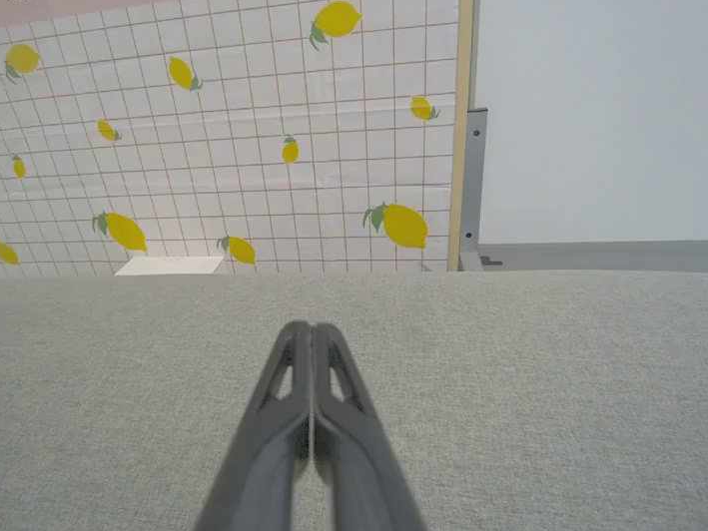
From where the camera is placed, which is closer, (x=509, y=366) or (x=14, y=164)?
(x=509, y=366)

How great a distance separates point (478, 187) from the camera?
3.522 feet

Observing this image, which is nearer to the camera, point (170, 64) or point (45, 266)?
point (170, 64)

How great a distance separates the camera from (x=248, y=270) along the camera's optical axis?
102.2 centimetres

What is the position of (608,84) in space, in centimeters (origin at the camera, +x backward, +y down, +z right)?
(-96.5, -32.7, 45.7)

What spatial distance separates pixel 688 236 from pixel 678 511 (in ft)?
3.329

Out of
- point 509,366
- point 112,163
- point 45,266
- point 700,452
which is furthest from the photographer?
point 45,266

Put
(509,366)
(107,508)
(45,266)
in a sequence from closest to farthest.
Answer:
(107,508)
(509,366)
(45,266)

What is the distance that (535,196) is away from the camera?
107.2 centimetres

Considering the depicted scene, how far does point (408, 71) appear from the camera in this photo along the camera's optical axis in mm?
817

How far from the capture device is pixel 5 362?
340 millimetres

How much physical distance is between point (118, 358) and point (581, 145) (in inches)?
37.66

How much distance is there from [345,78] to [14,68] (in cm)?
62.5

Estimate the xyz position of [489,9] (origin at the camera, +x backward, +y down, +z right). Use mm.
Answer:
(-920, -449, 235)

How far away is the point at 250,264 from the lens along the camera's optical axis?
1015 mm

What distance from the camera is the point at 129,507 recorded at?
0.752 ft

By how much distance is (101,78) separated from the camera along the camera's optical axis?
2.846ft

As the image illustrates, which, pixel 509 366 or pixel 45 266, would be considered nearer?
pixel 509 366

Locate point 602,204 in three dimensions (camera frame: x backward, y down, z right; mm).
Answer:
(-1066, -122, 496)

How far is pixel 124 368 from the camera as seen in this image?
32.6 cm

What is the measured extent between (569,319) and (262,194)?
68.3 cm

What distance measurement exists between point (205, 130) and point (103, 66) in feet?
0.700

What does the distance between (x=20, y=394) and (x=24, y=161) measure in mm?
857
